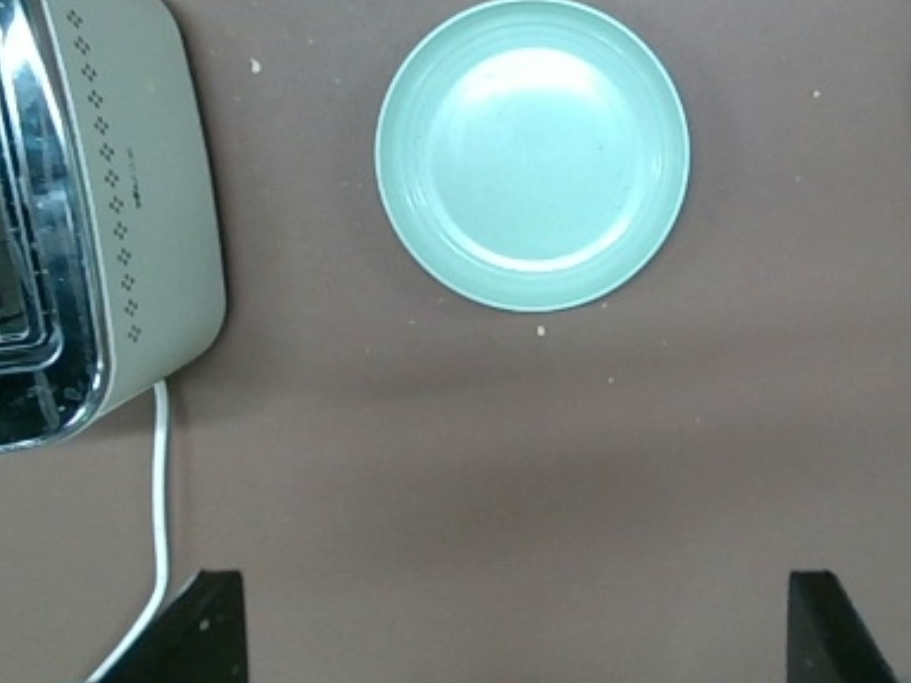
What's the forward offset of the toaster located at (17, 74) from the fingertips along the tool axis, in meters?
0.265

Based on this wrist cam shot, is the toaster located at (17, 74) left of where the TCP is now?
yep

